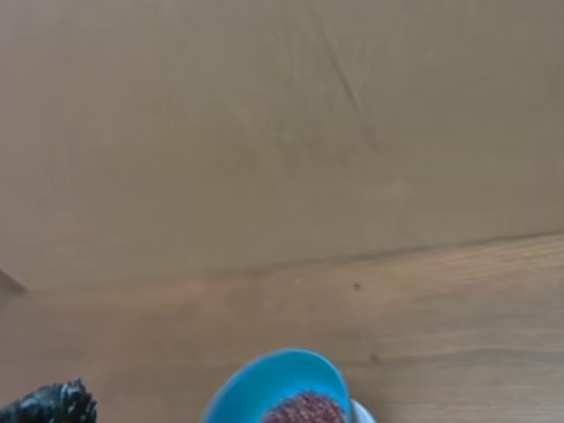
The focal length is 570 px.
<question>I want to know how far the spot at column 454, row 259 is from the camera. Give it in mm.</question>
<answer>708 millimetres from the camera.</answer>
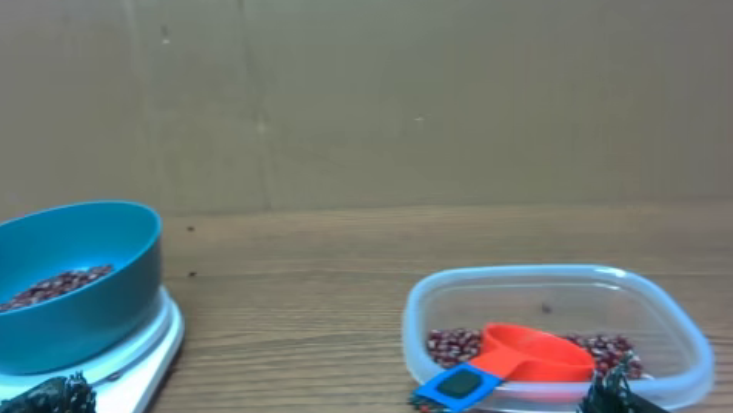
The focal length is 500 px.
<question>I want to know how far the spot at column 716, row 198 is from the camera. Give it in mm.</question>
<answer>604 millimetres from the camera.</answer>
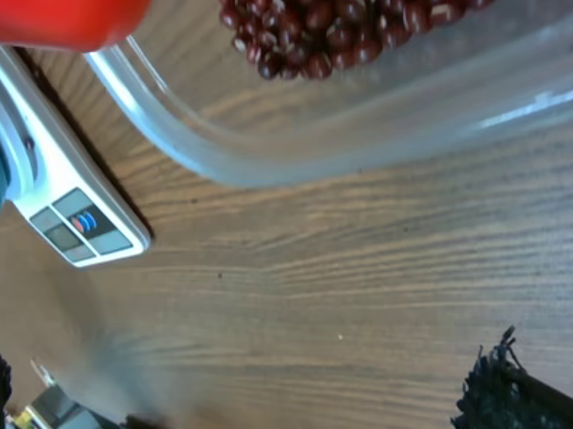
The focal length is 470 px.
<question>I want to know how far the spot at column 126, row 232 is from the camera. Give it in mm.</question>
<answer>308 millimetres from the camera.</answer>
